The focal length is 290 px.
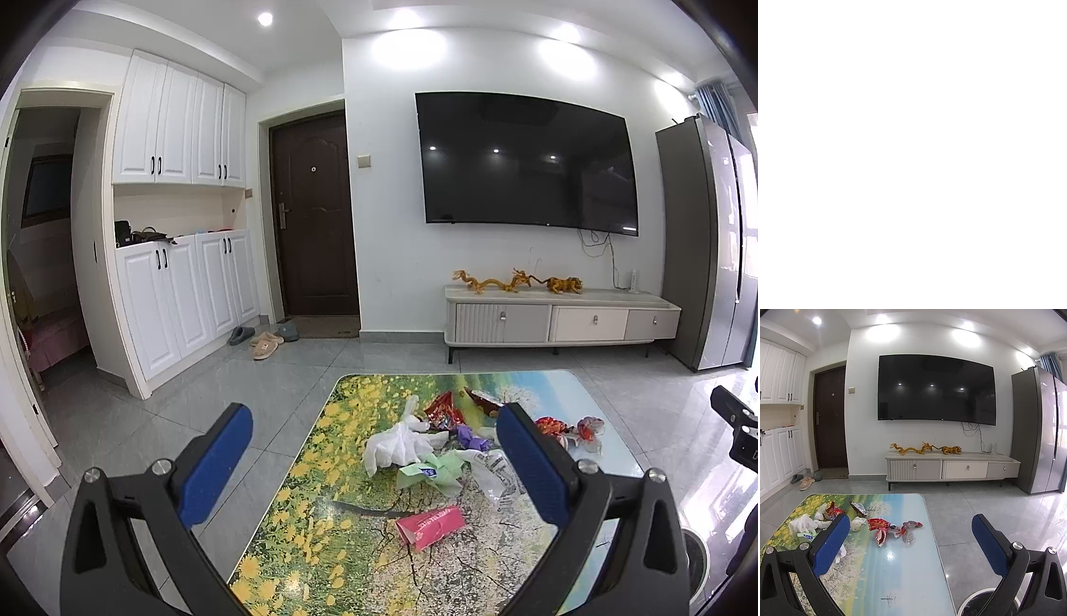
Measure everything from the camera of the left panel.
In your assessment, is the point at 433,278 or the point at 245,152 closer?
the point at 433,278

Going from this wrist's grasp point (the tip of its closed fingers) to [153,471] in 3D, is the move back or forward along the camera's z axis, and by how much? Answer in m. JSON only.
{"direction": "back", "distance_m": 0.071}

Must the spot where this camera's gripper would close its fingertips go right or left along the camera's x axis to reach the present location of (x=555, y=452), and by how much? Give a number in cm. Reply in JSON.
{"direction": "right", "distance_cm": 5.8}

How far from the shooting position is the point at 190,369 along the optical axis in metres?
1.792

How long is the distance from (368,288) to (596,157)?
1865mm

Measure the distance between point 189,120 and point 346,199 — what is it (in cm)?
155.3

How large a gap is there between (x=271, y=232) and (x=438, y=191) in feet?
5.491

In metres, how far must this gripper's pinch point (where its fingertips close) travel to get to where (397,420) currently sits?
0.419

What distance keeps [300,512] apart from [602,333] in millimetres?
1887

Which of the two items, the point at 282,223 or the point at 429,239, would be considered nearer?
the point at 429,239

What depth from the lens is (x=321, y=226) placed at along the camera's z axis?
2.537 meters

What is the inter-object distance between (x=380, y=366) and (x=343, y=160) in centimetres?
180.9

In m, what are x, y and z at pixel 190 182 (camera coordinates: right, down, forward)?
(-1.368, -1.009, 1.664)

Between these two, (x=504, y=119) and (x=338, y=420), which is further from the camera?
(x=504, y=119)

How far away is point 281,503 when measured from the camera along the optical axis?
338 millimetres

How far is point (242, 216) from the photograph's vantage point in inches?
95.80

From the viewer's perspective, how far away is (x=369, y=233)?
1862 millimetres

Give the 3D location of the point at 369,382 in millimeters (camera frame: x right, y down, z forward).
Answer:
(-14, 146, 659)

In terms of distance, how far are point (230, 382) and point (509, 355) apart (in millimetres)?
1774

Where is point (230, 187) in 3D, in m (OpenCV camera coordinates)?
(-1.277, -1.171, 2.155)

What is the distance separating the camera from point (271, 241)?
2.590 m

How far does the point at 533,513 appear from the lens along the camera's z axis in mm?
277

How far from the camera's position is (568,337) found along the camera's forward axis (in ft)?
4.874

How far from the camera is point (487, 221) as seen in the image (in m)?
1.607

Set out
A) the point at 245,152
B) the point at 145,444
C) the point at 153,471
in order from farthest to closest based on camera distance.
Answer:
the point at 245,152
the point at 145,444
the point at 153,471

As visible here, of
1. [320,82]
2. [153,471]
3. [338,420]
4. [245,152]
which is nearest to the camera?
[153,471]

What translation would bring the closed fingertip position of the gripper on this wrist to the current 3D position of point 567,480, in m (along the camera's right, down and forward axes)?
(0.056, 0.011, -0.070)
